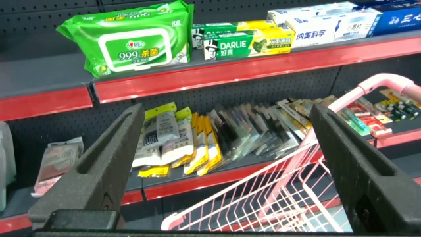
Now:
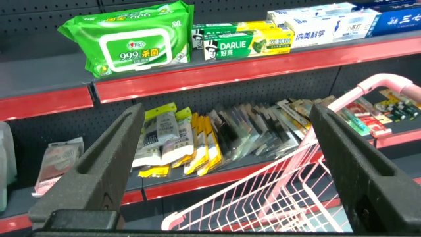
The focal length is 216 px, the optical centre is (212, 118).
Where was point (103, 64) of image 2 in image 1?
[102, 64]
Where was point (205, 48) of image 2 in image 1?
[205, 48]
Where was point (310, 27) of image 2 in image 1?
[310, 26]
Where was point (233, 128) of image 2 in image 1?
[233, 127]
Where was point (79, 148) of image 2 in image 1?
[78, 148]
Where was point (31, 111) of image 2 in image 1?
[30, 111]
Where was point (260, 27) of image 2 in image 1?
[260, 26]
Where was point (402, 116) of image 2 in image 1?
[403, 116]
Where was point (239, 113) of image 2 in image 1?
[239, 113]
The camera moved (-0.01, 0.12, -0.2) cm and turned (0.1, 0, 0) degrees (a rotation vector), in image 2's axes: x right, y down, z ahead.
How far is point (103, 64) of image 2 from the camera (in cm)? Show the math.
In image 1: (102, 64)
Lens distortion: small
Without the rotation = (102, 64) rotated by (-0.1, 0, 0) degrees = (102, 64)
Shift in x = 102 - 103 = -1 px, too small to triangulate
Depth ~ 37.7 cm
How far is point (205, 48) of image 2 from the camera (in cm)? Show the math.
In image 1: (205, 48)
Lens distortion: small
Without the rotation = (205, 48) rotated by (-0.1, 0, 0) degrees = (205, 48)
Shift in x = 205 - 205 = 0 px, too small to triangulate
Depth ~ 41.7 cm
